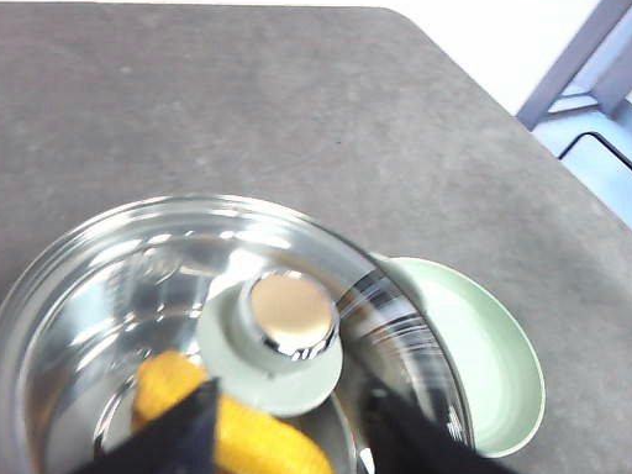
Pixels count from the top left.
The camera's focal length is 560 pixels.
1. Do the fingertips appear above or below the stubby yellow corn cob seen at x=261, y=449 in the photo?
above
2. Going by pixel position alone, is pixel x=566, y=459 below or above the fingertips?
below
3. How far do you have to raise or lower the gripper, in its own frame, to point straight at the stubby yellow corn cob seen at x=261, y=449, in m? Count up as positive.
-0.072
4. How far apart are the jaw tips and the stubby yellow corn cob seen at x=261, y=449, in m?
0.105
